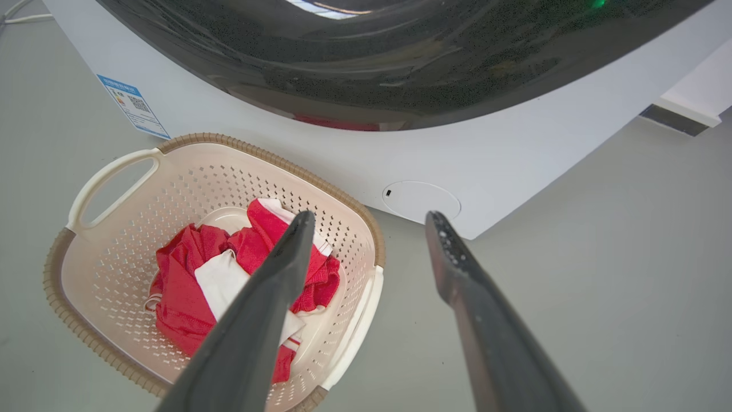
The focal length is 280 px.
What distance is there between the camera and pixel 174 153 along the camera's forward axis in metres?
0.352

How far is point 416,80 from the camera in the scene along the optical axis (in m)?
0.196

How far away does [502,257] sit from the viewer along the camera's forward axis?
496mm

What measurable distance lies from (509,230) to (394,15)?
461 millimetres

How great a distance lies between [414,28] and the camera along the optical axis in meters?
0.179

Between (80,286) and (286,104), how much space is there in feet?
0.952

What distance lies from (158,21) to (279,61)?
0.114m

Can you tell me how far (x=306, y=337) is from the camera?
0.377 metres

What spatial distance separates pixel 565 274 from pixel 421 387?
0.330 meters

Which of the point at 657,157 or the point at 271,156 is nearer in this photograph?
the point at 271,156

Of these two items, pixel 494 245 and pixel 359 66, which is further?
pixel 494 245

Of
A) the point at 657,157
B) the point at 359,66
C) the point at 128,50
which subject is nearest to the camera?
the point at 359,66

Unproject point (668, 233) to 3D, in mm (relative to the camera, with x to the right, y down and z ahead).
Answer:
(637, 61, 552)

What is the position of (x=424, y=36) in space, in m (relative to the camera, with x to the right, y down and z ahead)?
(0.039, -0.107, 0.178)

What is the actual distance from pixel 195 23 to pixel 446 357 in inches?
19.18

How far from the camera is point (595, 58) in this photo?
0.147 meters

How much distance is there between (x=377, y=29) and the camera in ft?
0.618

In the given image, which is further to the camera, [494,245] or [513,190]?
[494,245]

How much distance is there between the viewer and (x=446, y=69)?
7.21 inches

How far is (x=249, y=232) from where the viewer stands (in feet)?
1.315

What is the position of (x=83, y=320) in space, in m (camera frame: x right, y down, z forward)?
(-0.265, 0.110, 0.253)

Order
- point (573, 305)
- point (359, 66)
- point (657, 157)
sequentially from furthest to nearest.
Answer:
point (657, 157) → point (573, 305) → point (359, 66)

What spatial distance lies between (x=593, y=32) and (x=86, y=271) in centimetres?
47.9
